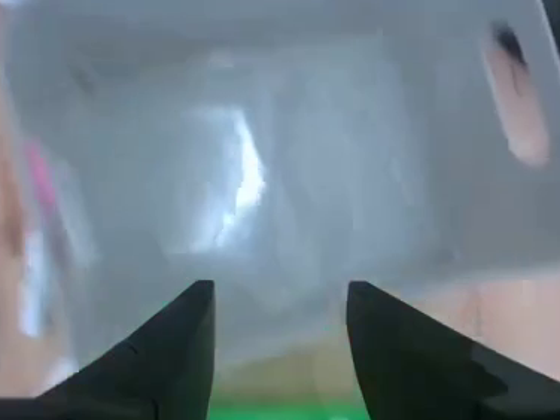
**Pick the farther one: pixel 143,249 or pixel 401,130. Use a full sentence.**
For pixel 143,249 versus pixel 401,130, the deeper object is pixel 401,130.

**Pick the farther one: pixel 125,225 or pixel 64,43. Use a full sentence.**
For pixel 125,225 versus pixel 64,43, the deeper object is pixel 125,225.

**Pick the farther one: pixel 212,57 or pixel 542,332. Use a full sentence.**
For pixel 212,57 versus pixel 542,332, the deeper object is pixel 542,332.

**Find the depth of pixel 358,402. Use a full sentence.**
The camera's distance to pixel 358,402 comes out to 24.2cm.

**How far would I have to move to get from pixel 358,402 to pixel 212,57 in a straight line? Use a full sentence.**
Pixel 212,57 lies at a distance from pixel 358,402 of about 18.5cm.

